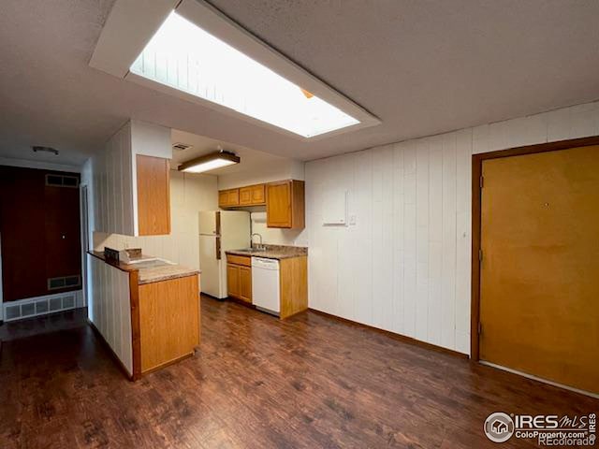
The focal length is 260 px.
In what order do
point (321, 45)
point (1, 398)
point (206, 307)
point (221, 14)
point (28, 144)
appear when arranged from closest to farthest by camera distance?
point (221, 14) < point (321, 45) < point (1, 398) < point (28, 144) < point (206, 307)

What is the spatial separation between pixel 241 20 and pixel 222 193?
174 inches

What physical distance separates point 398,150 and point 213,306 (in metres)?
3.73

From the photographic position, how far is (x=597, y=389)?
6.93 ft

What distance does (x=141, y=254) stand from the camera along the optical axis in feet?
13.8

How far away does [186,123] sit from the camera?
93.4 inches

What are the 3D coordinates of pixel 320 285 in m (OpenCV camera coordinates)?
(0.33, 0.95, 4.07)

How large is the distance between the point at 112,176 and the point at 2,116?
88 cm

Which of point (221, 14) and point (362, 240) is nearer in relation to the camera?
point (221, 14)

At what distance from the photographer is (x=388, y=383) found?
2312 mm

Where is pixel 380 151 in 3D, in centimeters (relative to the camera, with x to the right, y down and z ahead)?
(103, -93, 332)

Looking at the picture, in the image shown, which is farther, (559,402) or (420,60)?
(559,402)

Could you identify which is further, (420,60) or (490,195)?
(490,195)

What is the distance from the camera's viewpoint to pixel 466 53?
144cm

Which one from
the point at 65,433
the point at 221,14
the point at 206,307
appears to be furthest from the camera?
the point at 206,307

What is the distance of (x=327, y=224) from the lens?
3.96 metres

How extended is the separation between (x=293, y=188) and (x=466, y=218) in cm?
233

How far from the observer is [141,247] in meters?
4.53

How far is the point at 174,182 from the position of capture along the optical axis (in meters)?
4.87

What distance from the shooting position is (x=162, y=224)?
2.52 metres

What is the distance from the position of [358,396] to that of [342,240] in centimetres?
200

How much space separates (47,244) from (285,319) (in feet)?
13.1

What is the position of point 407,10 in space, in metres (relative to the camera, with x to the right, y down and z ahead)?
(0.47, -0.93, 1.13)
